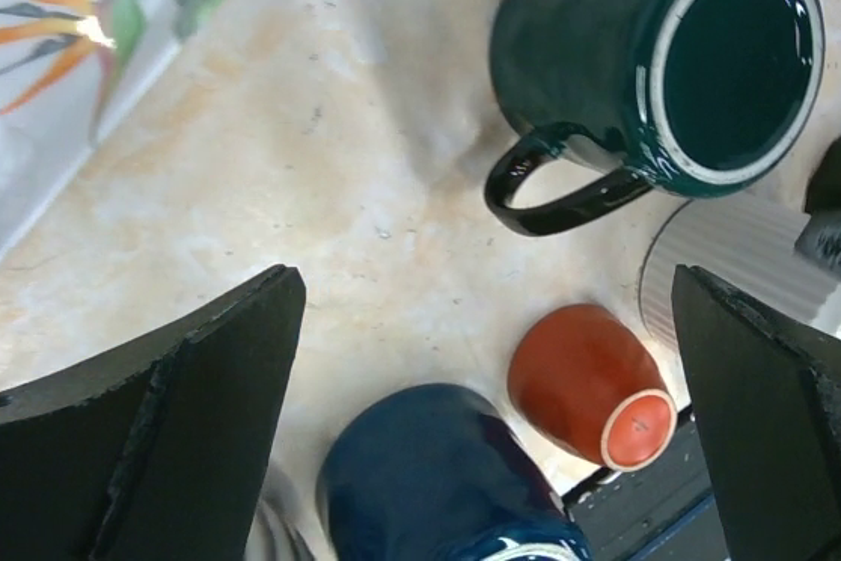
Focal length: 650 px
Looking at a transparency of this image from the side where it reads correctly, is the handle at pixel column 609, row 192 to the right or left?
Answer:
right
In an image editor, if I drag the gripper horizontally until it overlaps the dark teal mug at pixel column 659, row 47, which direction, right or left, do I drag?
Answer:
right
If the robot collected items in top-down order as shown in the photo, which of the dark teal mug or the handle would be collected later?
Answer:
the handle
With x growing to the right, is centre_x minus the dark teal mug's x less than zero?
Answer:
yes
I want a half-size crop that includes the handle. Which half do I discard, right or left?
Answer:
left
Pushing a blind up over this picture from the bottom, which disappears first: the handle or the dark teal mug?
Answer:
the handle
